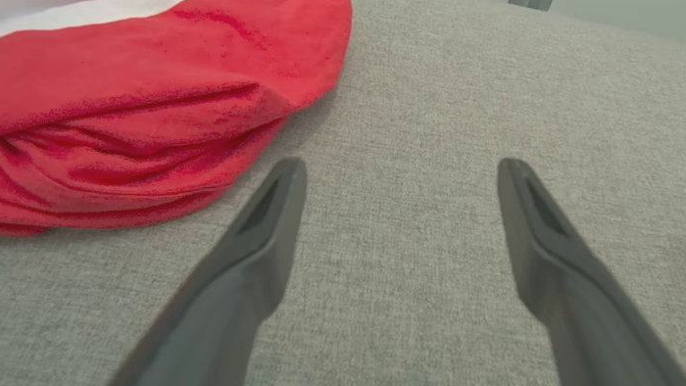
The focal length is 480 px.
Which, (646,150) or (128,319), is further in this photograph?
(646,150)

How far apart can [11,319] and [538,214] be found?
154 mm

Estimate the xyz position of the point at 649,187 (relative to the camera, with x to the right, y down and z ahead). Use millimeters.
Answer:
(146, -2, 217)

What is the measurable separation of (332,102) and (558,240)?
168 millimetres

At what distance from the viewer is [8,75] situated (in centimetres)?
16.0

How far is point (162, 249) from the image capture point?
0.564 feet

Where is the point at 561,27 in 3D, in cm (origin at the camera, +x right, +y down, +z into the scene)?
(17.1, -12.9, 35.1)

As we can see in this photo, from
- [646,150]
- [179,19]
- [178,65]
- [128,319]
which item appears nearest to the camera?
[128,319]

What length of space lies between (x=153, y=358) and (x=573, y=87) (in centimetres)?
27.6

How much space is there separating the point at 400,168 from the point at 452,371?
0.087 metres

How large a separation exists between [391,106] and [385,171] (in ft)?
0.152

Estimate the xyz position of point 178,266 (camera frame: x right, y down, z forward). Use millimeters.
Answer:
(-54, 24, 168)

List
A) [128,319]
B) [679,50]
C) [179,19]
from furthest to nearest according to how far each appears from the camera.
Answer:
1. [679,50]
2. [179,19]
3. [128,319]

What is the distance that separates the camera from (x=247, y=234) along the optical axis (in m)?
0.084

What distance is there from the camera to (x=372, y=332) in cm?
16.0

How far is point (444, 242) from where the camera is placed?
0.184 m

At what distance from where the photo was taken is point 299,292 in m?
0.166

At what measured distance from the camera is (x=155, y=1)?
0.206 m

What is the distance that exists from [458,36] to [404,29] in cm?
3.6

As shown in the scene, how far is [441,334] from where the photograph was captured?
16.1cm

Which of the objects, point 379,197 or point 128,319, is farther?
point 379,197

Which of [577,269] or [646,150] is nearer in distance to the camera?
[577,269]

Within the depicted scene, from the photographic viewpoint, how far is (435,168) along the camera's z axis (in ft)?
0.689
